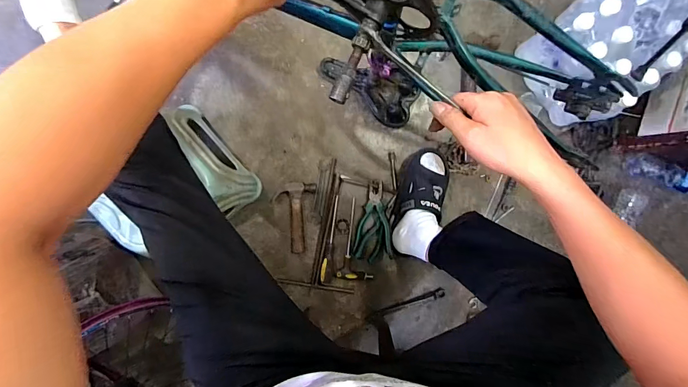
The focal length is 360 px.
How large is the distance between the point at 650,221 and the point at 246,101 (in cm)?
113.7

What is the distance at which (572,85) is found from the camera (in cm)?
58.6

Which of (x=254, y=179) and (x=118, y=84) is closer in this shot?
(x=118, y=84)

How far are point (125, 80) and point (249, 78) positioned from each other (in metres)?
0.691

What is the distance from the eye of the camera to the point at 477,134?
36.8cm

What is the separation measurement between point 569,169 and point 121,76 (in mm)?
381

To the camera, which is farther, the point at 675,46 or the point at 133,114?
the point at 675,46

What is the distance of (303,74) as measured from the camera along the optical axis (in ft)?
2.912

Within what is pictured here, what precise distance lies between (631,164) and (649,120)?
0.382ft

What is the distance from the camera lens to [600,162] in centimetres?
96.4

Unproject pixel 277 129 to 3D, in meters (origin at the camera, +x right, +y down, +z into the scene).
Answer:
(-0.166, -0.161, 0.899)

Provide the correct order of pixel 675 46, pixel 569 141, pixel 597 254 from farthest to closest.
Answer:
1. pixel 569 141
2. pixel 675 46
3. pixel 597 254

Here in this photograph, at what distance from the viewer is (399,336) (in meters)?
0.951

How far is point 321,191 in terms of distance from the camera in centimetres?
90.7

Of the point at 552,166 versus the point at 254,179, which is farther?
the point at 254,179

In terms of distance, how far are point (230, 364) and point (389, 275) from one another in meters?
0.498

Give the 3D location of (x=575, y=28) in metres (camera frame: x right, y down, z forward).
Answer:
(0.476, -0.339, 0.739)

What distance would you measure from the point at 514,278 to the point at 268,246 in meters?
0.571

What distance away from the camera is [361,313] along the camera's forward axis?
3.074 ft

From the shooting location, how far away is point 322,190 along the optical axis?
35.72 inches

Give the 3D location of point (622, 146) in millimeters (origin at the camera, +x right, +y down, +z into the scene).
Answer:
(715, -119, 924)

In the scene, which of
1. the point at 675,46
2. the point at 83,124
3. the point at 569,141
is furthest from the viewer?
the point at 569,141

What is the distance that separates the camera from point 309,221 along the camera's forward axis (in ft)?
2.983
